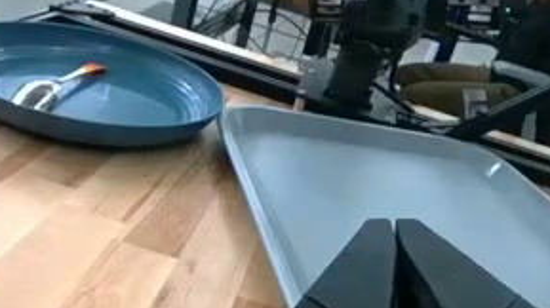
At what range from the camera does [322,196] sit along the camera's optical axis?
55.3 cm

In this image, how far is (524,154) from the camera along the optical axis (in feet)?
2.578

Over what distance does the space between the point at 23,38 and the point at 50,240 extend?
0.326 m

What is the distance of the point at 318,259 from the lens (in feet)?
1.511

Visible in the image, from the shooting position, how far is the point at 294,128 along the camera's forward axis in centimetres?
66.6

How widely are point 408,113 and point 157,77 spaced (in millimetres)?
312

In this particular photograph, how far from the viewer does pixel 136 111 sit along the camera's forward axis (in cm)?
61.3

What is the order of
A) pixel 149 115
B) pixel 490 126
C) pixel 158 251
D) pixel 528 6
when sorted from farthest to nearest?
pixel 528 6 > pixel 490 126 > pixel 149 115 > pixel 158 251

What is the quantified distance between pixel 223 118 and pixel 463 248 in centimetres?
25.3

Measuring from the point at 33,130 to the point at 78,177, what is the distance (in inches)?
2.29

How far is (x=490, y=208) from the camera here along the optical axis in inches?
24.76

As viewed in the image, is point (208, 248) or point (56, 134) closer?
point (208, 248)

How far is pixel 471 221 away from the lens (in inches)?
23.07

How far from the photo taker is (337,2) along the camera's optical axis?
0.624 metres

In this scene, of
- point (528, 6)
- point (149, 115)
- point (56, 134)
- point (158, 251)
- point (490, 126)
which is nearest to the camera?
point (158, 251)

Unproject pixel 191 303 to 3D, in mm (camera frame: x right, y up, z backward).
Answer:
(-50, -91, -384)

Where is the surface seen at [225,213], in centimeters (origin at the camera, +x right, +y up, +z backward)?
(-3.7, -4.6, -48.8)

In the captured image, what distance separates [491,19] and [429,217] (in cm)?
20.6

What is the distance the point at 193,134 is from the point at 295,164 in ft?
0.348

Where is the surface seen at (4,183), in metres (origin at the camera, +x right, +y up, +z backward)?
(-0.186, -0.020, -0.449)

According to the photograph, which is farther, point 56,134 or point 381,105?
point 381,105

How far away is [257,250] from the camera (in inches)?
17.88

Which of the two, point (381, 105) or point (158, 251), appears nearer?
point (158, 251)
